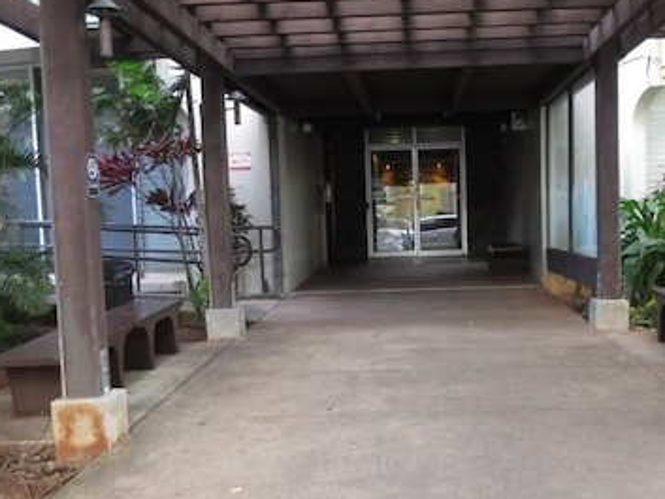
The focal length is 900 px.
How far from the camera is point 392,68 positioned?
29.8 ft

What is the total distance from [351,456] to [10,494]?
178cm

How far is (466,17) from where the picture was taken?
7.88 meters

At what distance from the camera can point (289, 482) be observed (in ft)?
14.8

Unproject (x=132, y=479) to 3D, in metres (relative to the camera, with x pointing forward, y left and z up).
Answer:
(4.72, 1.04, -1.20)

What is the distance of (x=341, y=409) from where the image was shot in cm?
589

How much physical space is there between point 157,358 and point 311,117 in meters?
6.75

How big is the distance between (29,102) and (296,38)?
2485 mm

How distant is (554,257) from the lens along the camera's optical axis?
461 inches

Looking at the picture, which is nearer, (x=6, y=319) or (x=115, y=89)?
(x=6, y=319)

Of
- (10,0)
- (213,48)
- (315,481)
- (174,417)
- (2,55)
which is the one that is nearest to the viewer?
(315,481)

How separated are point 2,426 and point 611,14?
5780 millimetres

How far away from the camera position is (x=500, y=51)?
29.2ft

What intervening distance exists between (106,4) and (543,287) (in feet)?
26.8

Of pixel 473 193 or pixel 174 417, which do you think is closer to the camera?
pixel 174 417

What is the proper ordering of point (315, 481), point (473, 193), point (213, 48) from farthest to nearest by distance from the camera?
point (473, 193), point (213, 48), point (315, 481)

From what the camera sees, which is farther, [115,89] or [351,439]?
[115,89]

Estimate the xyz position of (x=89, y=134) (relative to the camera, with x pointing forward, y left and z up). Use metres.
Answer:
(5.38, 1.40, 0.66)

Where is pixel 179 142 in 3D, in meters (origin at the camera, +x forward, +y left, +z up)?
(10.46, 1.71, 1.21)

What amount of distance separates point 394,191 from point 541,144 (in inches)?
244

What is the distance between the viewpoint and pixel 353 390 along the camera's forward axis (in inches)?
252

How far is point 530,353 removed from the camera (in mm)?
7525

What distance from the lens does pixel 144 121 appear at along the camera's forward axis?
35.1 ft
